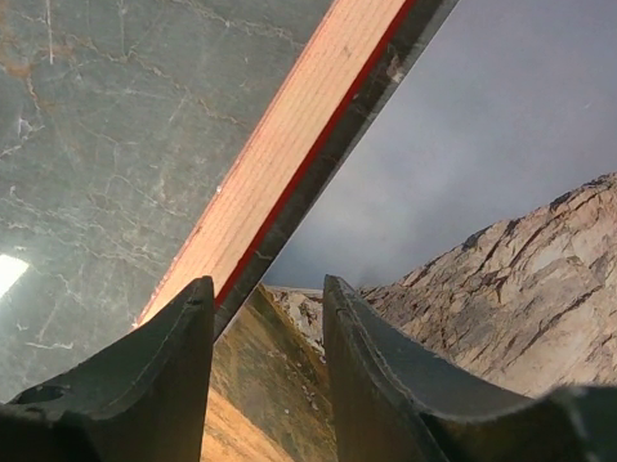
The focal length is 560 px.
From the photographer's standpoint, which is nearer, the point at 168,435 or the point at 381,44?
the point at 168,435

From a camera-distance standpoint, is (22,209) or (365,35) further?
(22,209)

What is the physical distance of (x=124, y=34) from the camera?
18.2 cm

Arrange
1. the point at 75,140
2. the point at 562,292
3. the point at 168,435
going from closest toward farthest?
1. the point at 168,435
2. the point at 562,292
3. the point at 75,140

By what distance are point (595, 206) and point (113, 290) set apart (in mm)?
151

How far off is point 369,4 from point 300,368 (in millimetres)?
108

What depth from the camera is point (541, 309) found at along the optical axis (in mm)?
157

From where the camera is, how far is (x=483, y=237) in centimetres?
16.2

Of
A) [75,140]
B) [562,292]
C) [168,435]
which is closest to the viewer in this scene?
[168,435]

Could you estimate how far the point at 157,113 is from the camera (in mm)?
182

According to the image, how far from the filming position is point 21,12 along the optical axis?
0.186 m

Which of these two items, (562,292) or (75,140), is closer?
(562,292)

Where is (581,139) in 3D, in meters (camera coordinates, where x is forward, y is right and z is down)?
(0.160, 0.076, -0.026)

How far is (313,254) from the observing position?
0.167 metres

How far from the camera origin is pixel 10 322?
0.192 metres

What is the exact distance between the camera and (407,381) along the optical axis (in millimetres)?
80

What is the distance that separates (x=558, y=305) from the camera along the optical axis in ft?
0.513

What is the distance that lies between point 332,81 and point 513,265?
0.237ft

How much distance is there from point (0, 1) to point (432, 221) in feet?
0.542

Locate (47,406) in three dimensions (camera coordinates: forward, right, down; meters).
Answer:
(0.065, -0.031, 0.021)

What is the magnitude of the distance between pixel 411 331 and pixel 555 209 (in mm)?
53

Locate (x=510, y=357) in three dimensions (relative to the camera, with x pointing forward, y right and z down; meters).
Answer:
(0.158, 0.056, 0.035)
